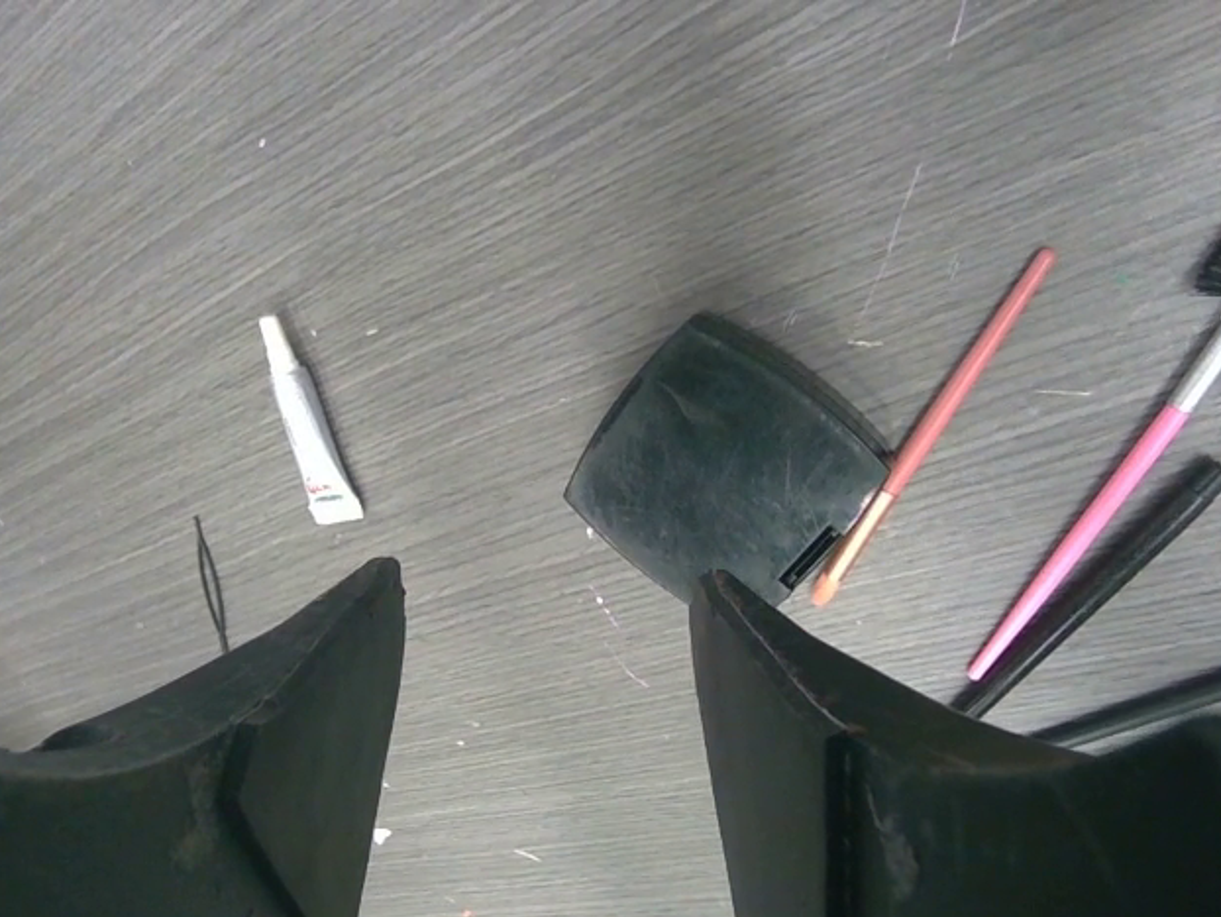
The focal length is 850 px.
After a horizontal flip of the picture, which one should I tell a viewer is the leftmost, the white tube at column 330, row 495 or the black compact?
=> the black compact
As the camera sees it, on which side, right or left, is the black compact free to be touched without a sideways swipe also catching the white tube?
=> right
